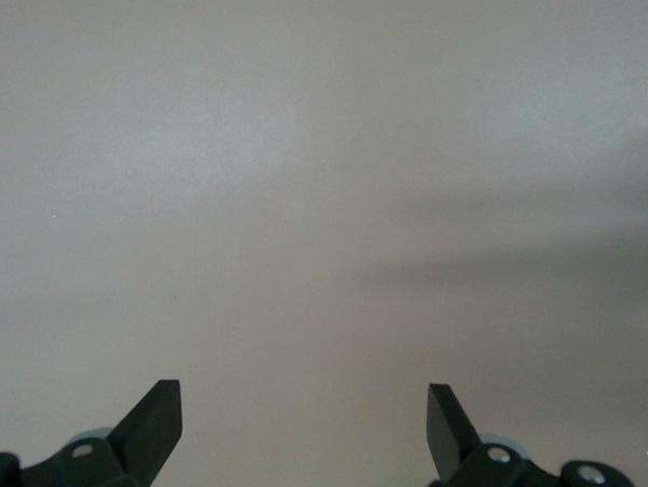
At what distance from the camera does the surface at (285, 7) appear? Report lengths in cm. 54
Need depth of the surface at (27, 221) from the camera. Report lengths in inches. 24
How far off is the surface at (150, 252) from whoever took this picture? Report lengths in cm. 60
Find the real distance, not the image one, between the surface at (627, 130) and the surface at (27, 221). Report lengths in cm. 84
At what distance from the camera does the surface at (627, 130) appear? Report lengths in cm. 55
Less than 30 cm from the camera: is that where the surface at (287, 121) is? no
